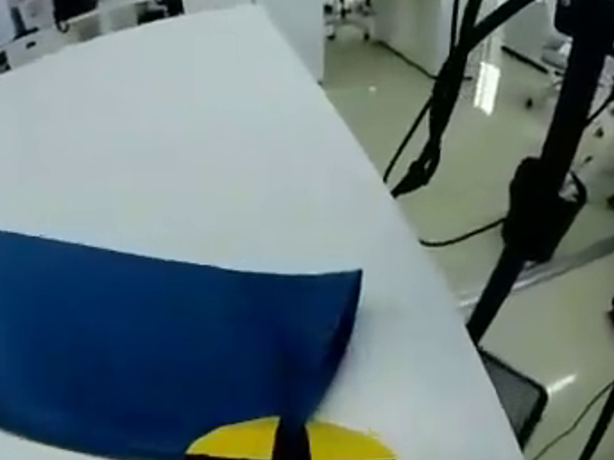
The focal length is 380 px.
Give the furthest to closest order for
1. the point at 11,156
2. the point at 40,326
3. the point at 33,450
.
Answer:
the point at 11,156 → the point at 40,326 → the point at 33,450

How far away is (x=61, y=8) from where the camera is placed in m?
1.615

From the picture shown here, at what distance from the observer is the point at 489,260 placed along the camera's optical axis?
124.5cm

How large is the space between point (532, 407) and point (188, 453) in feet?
2.632

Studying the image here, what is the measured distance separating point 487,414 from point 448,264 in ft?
3.966

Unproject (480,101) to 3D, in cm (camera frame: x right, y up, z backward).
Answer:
(116.2, 85.8, -223.7)

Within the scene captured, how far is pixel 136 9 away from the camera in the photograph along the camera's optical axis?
146.24 inches

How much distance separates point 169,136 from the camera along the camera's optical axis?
0.823ft

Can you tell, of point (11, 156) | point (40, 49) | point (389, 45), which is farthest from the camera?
point (389, 45)

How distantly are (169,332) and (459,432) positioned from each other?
118 mm

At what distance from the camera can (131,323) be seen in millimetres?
145

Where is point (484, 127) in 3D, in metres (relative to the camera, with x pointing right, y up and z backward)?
(1.027, 0.591, -1.969)

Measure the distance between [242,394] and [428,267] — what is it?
9.8 cm

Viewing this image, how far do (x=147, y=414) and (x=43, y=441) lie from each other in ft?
0.164

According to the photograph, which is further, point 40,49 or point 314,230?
point 40,49

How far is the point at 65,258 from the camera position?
173mm

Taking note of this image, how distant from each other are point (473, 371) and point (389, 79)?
8.515 feet

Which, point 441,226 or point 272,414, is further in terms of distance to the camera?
point 441,226

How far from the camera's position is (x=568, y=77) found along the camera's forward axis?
0.296 metres

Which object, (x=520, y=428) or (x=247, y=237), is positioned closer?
(x=247, y=237)

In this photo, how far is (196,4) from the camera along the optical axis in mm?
1798

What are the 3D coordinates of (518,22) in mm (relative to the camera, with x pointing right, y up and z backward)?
(1838, 1787, -2537)

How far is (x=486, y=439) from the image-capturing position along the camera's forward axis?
110 millimetres
